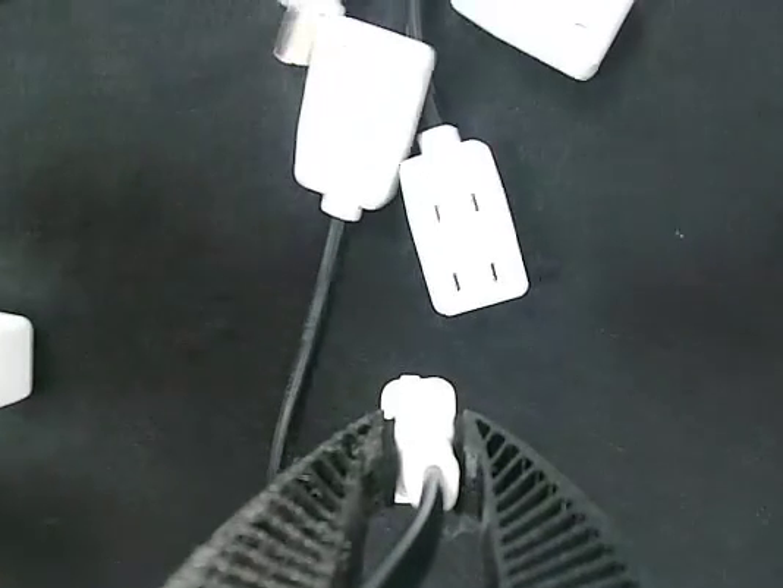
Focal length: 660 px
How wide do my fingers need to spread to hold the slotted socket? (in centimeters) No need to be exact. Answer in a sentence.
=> Width-wise, the slotted socket comes in at 3 centimeters.
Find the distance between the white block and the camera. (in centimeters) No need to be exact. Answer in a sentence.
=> Seen from the camera, the white block lies at a depth of 20 centimeters.
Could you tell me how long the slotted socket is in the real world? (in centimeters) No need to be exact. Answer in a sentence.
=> End to end, the slotted socket spans about 6 centimeters.
